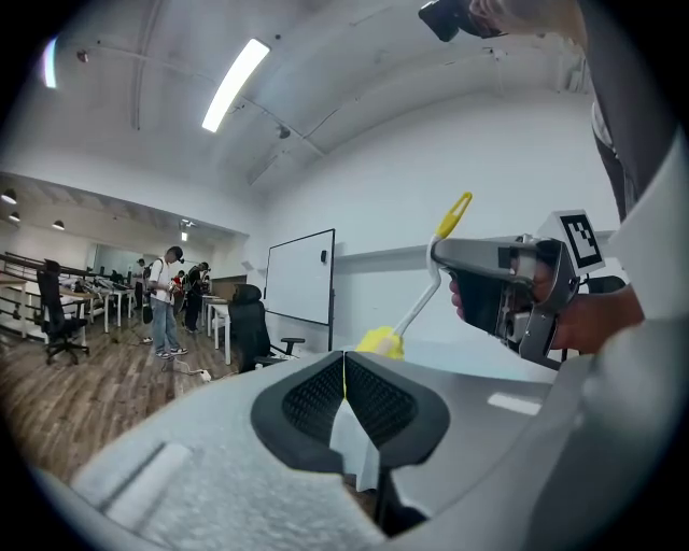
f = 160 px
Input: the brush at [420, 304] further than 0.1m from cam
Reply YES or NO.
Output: YES
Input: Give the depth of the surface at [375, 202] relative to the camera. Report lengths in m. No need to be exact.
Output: about 1.6m
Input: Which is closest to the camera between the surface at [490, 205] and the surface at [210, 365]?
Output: the surface at [490, 205]
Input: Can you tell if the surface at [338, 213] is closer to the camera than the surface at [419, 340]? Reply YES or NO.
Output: NO
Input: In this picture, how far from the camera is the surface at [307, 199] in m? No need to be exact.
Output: about 2.3m
